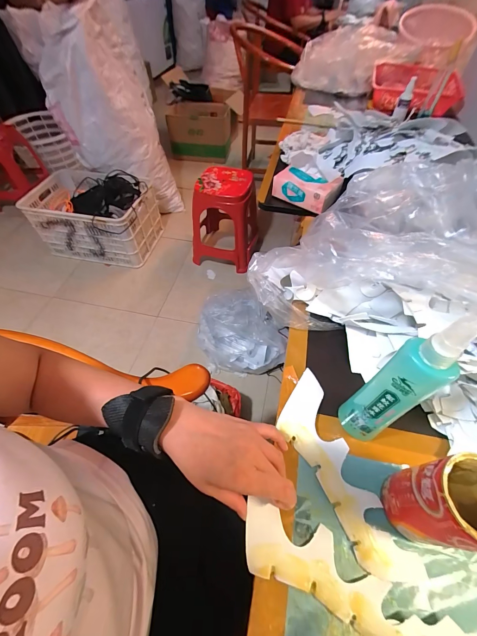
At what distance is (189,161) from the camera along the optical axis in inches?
86.74

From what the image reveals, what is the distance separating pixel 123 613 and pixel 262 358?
3.137 ft

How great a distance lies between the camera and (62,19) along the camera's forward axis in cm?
120.9

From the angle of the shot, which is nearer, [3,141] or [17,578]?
[17,578]

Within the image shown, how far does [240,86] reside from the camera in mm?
1925

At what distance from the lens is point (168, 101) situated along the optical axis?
6.027ft

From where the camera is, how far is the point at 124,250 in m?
1.451

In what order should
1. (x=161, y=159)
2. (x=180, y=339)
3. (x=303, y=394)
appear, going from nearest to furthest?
1. (x=303, y=394)
2. (x=180, y=339)
3. (x=161, y=159)

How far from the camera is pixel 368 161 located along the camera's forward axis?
599mm

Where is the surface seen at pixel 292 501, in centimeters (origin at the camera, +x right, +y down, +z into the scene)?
(5.1, 17.5, 26.1)

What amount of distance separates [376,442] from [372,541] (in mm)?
105

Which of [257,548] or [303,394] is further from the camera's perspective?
[303,394]

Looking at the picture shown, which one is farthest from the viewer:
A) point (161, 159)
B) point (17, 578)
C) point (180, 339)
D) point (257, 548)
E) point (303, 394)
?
point (161, 159)

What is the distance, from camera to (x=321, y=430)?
0.356 meters

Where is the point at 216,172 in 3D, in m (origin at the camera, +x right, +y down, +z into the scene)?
(-0.107, -0.724, 1.359)

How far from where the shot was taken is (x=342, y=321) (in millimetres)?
419

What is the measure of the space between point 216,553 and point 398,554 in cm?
31.1

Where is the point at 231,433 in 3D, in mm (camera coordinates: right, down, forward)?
(-7, 117, 276)

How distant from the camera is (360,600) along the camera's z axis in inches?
9.95

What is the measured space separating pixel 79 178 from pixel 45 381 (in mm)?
1572

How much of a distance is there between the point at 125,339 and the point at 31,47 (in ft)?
5.031

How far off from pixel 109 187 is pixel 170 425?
4.840 feet

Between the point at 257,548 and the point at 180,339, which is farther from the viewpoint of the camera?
the point at 180,339
